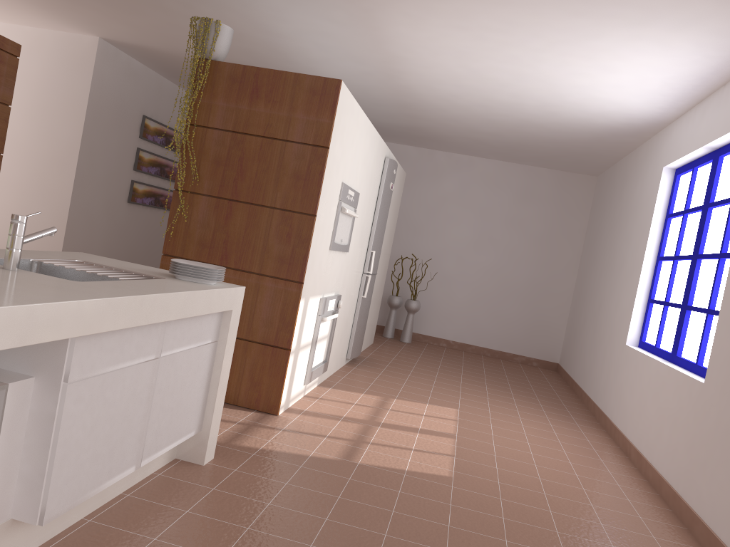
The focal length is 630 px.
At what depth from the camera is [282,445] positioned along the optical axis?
10.6 ft

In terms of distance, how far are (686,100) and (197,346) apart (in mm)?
3735

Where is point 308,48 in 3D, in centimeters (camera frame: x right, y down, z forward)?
(-44, -174, 487)

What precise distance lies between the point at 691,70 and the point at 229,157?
2828 millimetres

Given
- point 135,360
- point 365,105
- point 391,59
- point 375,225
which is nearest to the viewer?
point 135,360

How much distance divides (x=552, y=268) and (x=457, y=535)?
19.4 ft

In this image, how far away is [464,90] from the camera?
5.21m

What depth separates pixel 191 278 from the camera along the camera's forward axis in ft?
8.52

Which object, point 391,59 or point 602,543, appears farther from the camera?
point 391,59

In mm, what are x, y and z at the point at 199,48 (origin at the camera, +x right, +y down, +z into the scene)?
(-975, -1332, 3733)

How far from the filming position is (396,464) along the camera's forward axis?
129 inches

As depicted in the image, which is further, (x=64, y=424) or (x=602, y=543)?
(x=602, y=543)

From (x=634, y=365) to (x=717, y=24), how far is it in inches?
97.5

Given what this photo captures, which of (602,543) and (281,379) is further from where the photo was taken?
(281,379)

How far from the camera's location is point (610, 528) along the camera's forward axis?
116 inches

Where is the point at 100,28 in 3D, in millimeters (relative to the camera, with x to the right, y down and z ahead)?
(-2276, -2117, 5449)

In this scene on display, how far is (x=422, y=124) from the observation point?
269 inches

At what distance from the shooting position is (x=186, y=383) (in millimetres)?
2507

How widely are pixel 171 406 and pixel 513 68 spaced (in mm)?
3308

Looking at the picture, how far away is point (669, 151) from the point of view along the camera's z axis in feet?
16.1

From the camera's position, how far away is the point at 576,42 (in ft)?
12.2

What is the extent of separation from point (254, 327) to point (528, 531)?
1.87 m

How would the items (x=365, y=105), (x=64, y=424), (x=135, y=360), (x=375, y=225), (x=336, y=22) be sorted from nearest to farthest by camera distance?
(x=64, y=424)
(x=135, y=360)
(x=336, y=22)
(x=375, y=225)
(x=365, y=105)
